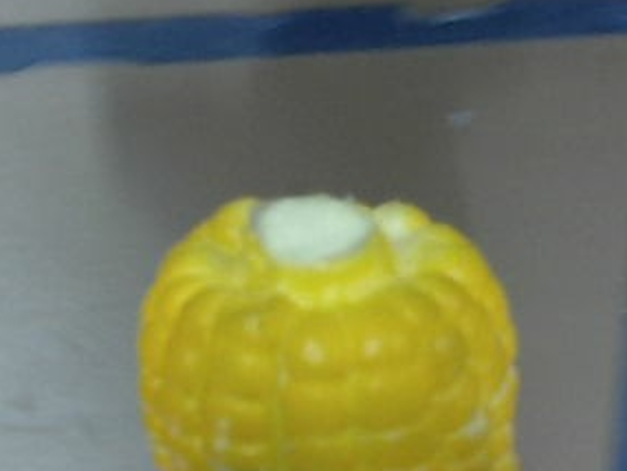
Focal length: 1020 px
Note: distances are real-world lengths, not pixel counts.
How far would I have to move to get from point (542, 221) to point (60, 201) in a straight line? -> 112 mm
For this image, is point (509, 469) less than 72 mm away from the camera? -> no
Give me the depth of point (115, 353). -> 241 mm
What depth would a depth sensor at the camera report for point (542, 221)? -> 244 mm
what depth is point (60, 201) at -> 225 mm
